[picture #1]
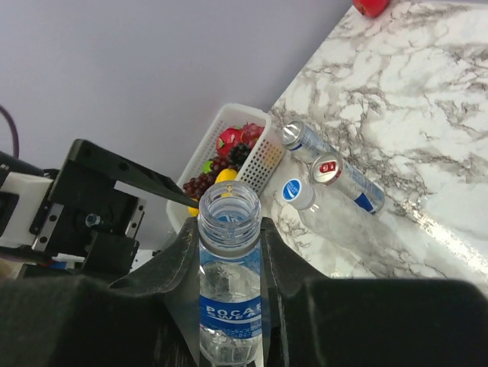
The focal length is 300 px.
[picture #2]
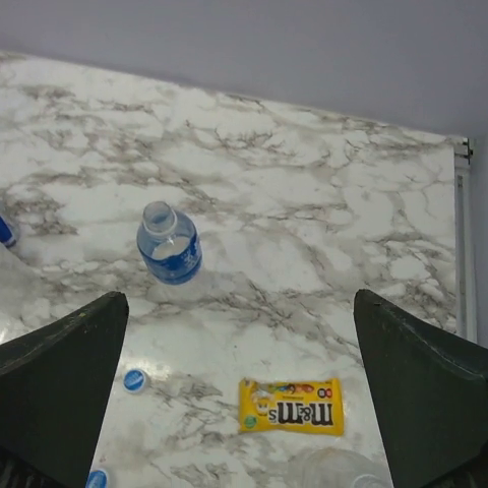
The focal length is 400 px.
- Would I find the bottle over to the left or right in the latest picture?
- Left.
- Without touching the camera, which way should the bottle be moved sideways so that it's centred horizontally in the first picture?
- Left.
